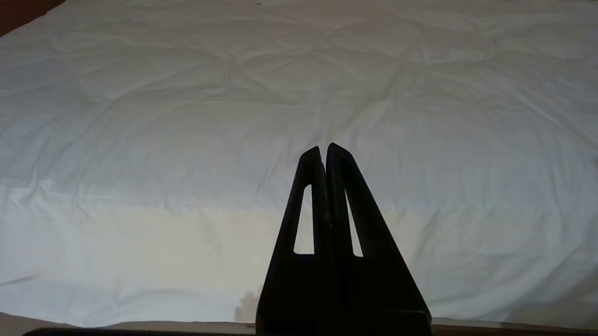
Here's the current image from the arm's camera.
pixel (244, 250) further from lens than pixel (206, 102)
no
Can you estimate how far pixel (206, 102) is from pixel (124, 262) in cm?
23.6 cm
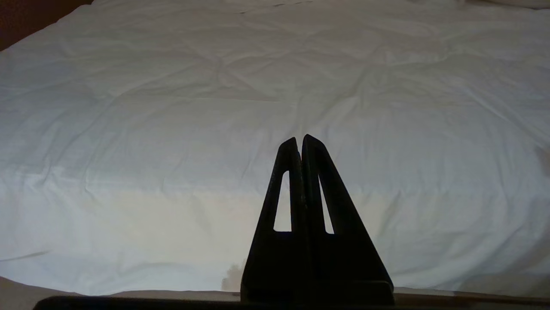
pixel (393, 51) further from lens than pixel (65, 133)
yes
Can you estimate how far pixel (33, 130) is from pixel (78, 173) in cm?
11.4 cm
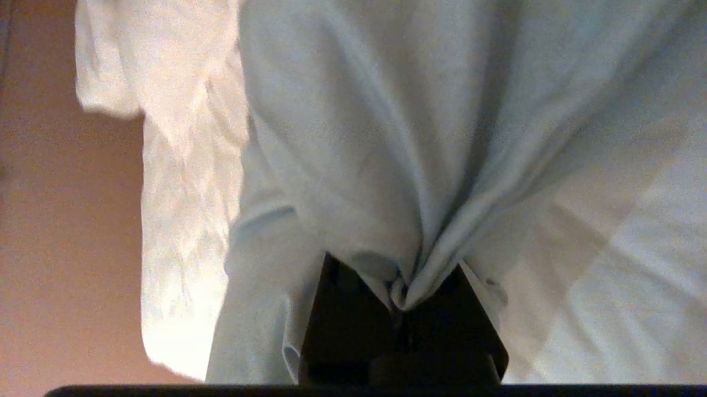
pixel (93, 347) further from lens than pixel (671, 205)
yes
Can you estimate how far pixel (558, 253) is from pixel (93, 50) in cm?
136.3 cm
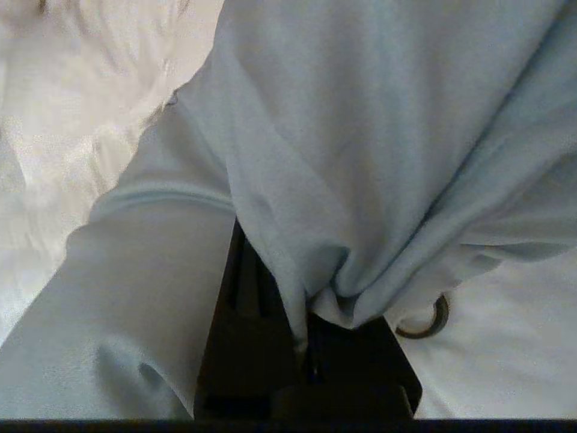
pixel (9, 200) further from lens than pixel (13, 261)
yes
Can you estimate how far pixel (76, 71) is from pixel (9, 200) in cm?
50.1 cm
